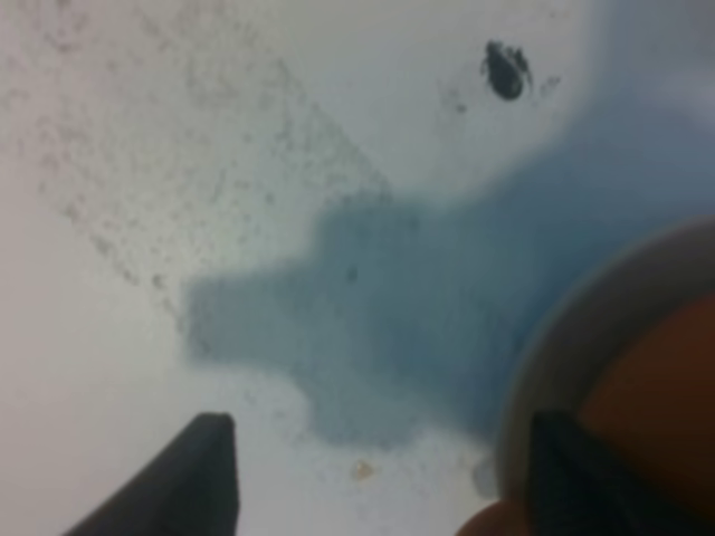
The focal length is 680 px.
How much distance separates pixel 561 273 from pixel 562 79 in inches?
1.64

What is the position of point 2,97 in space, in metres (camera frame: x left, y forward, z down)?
(0.077, 0.147, -0.037)

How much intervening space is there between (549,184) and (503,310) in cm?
3.0

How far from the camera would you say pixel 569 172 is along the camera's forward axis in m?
0.148

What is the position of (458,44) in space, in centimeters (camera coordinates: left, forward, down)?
(-2.0, 14.3, -4.7)

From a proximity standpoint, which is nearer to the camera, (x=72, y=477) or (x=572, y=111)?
(x=572, y=111)

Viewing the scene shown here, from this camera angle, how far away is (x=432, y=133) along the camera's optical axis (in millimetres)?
147

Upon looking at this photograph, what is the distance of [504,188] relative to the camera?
0.149m

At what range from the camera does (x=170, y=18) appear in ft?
0.469

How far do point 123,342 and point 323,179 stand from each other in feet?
0.197

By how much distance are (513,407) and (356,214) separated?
5.8cm

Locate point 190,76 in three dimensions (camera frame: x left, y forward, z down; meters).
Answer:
(0.036, 0.145, -0.041)

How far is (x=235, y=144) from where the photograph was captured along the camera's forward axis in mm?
148

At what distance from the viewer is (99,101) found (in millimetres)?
147

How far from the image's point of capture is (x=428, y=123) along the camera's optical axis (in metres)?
0.146

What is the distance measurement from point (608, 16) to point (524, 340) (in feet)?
0.233

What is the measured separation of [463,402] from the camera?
160mm

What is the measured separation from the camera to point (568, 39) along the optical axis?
0.466 feet
